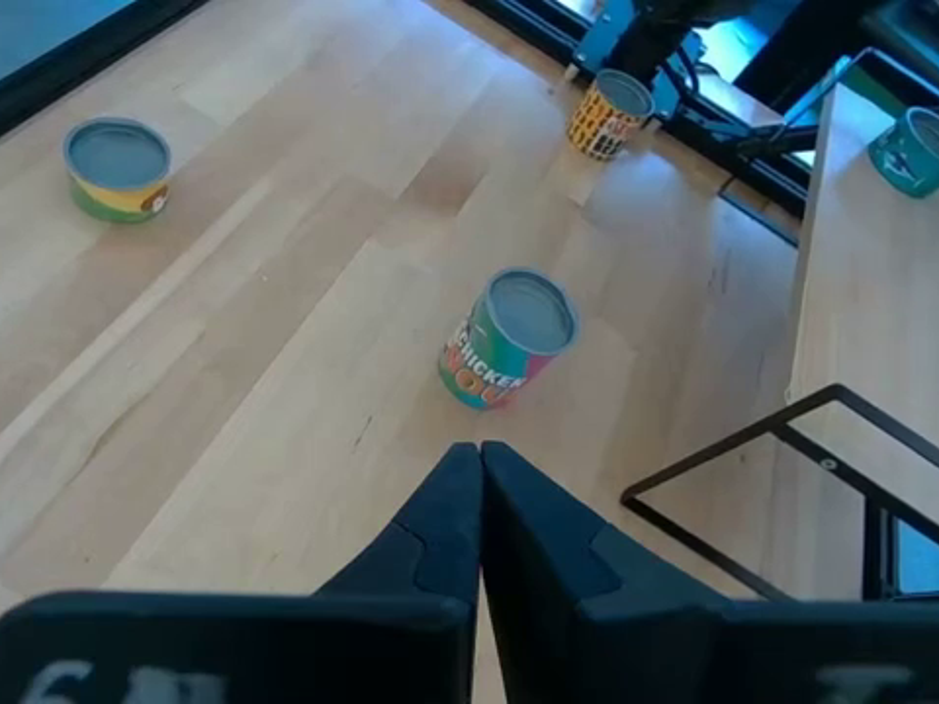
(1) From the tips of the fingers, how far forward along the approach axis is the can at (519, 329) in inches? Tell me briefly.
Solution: About 11.1 inches.
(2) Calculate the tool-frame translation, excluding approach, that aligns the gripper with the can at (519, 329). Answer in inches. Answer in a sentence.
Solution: Move the gripper 2.1 inches to the right and 2.5 inches down.
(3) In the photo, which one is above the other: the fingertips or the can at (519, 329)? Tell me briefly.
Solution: The can at (519, 329) appears above the fingertips in the photo.
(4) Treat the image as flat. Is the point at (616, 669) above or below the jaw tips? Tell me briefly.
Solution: In the image, the point at (616, 669) is below the jaw tips.
